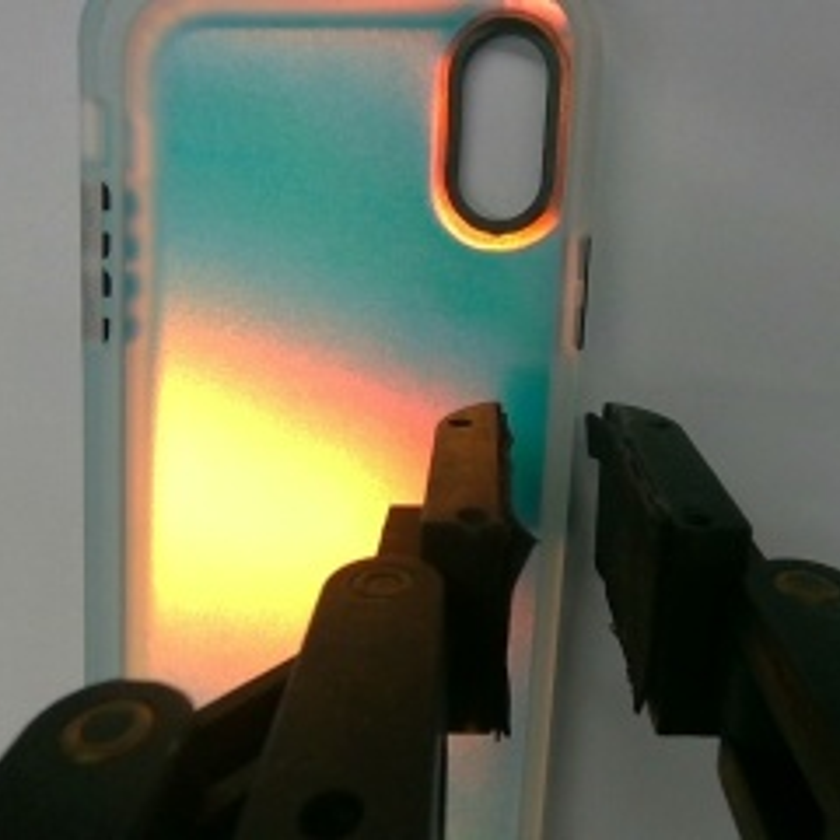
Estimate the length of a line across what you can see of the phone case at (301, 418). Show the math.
True size ≈ 7.8 cm
Edge pixels: (85, 418), (572, 418)
Apparent size = 572 − 85 = 487 px
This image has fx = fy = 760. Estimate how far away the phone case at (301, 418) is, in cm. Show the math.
Depth = focal length × true size ÷ apparent size = 760 × 7.8 ÷ 487 = 12.2 cm
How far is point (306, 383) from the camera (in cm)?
11.8
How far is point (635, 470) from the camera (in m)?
0.080
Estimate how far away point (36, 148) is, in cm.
11.8
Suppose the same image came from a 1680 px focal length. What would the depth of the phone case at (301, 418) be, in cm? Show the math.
Depth = focal length × true size ÷ apparent size = 1680 × 7.8 ÷ 487 = 26.9 cm
